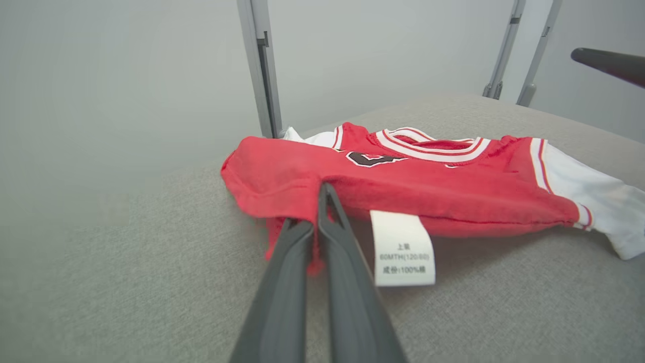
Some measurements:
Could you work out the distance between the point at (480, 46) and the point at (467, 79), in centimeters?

13.3 centimeters

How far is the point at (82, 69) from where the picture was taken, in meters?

0.442 meters

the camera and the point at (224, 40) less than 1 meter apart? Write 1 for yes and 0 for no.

1

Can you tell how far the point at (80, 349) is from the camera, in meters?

0.155 meters

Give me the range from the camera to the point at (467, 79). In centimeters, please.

104.0 centimeters

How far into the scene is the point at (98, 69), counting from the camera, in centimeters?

45.4 centimeters

